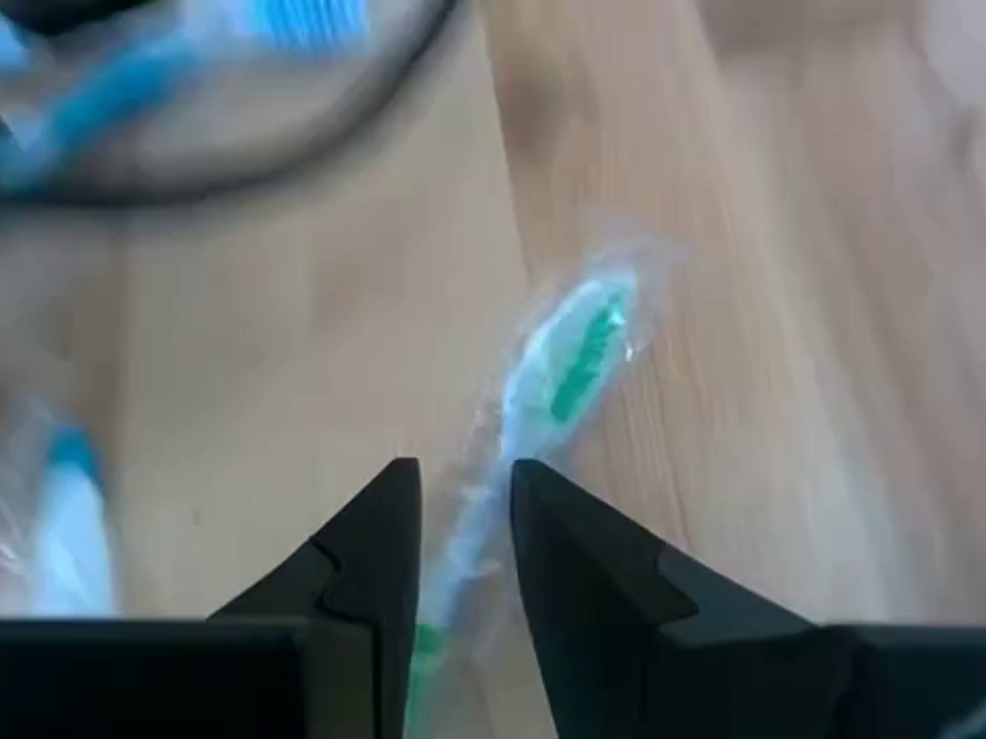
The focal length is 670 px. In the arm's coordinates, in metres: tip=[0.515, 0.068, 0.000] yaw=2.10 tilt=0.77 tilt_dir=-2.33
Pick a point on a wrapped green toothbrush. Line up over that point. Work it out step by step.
Wrapped green toothbrush: at (557, 370)
Where the gripper would land: (474, 493)
Offset right in the picture ≈ 0.016 m
Offset up in the picture ≈ 0.022 m
Picture right, in the arm's axes = (cos(yaw), sin(yaw)) = (cos(2.10), sin(2.10)) = (-0.505, 0.863)
Picture up, in the arm's axes = (-sin(yaw), cos(yaw)) = (-0.863, -0.505)
Move = offset right × picture right + offset up × picture up = 0.016 × (-0.505, 0.863) + 0.022 × (-0.863, -0.505) = (-0.027, 0.003) m
Target = tip + move = (0.515, 0.068) + (-0.027, 0.003) = (0.488, 0.071) m
Distance to move = √((-0.027)² + 0.003²) = 0.027 m
Already lined up (within 0.02 m)? 0.027 ≥ 0.02, so no
